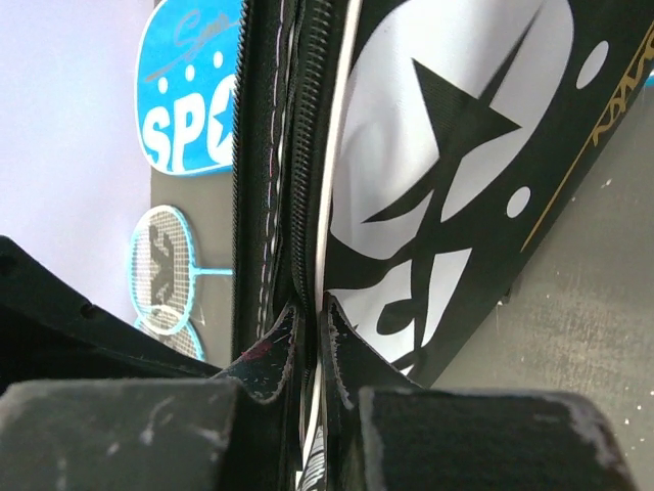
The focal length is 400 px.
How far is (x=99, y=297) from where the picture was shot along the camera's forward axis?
690 mm

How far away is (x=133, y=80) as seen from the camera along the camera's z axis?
656 mm

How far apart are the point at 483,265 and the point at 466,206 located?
0.06m

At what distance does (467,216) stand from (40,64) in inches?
25.92

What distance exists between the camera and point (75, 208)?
2.085 ft

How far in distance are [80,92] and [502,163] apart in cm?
65.9

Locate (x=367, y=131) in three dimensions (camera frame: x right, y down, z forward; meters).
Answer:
(0.013, -0.038, 0.130)

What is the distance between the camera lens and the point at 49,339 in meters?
0.14

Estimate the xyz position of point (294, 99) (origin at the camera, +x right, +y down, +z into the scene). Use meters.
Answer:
(-0.008, -0.038, 0.102)

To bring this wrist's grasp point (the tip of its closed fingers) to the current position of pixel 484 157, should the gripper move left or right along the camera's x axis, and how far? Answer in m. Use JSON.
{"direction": "right", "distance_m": 0.070}

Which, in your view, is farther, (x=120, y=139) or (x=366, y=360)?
(x=120, y=139)

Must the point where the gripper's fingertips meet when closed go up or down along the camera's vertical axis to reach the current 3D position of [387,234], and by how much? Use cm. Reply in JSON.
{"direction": "up", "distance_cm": 2.6}

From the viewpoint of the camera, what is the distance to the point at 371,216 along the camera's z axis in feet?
0.49

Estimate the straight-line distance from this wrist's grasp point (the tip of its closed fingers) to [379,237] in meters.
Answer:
0.04

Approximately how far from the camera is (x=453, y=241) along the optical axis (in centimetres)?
19.2

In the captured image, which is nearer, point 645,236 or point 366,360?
point 366,360

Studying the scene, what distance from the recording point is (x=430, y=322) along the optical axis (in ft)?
0.74

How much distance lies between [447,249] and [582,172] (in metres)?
0.11

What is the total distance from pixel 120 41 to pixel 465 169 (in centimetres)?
67.5

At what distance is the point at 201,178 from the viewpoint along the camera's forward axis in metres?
0.55

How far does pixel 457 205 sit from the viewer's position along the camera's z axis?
176 mm

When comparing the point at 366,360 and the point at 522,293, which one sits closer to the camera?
the point at 366,360

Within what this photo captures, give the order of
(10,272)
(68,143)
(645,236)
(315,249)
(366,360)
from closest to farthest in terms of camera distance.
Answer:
(366,360), (315,249), (10,272), (645,236), (68,143)

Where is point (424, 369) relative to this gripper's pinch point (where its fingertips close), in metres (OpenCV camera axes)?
(0.067, 0.058, 0.108)

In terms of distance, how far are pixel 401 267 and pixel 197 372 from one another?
0.325ft

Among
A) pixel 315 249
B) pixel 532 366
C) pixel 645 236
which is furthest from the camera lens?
pixel 532 366

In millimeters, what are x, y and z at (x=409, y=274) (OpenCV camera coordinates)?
(38, 12, 185)
